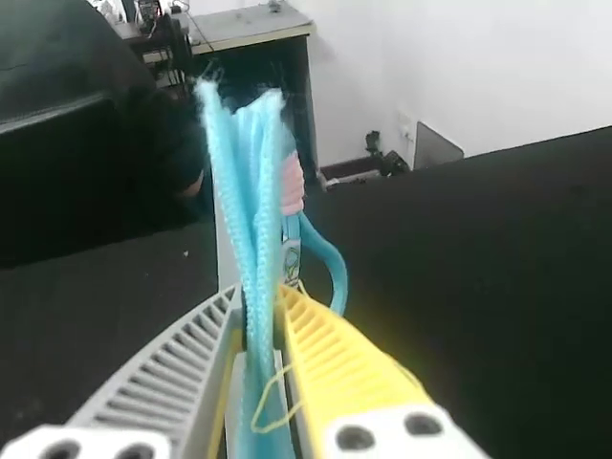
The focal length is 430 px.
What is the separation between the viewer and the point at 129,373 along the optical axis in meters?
0.092

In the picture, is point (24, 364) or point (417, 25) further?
point (417, 25)

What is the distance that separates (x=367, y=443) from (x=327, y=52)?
5.698 feet

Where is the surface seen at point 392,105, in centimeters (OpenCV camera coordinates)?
(38.6, -46.8, 173.8)

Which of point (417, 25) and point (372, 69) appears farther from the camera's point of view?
point (372, 69)

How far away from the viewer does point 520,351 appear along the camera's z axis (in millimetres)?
334

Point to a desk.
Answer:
[239,24]

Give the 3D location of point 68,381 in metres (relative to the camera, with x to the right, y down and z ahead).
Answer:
(-0.190, 0.132, 0.364)

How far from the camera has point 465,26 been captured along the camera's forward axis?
46.19 inches

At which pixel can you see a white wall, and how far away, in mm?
(458, 67), 1249 mm

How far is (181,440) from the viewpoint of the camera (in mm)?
78

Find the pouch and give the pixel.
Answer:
(243, 182)

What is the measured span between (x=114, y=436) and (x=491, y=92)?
1.246m

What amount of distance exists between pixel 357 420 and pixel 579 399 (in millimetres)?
295

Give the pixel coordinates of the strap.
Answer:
(339, 274)

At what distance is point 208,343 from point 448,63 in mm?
1368

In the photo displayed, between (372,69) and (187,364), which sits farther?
(372,69)

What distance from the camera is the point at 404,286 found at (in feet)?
1.351

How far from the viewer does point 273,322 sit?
0.120 meters

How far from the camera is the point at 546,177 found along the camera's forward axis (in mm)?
558

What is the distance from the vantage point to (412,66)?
1.499 m
